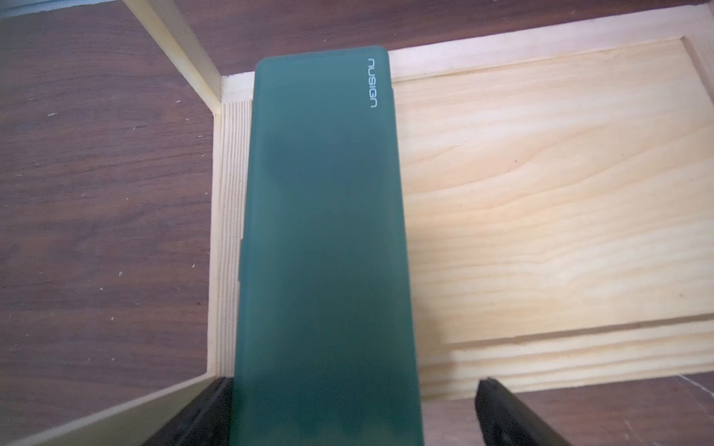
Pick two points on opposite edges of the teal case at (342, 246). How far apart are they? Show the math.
True size: about 6.9 cm
Opposite edges: (241, 246), (405, 246)
Apparent size = 405 - 241 = 164 px
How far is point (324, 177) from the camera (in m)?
0.113
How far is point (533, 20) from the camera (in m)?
0.185
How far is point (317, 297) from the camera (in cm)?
9.9
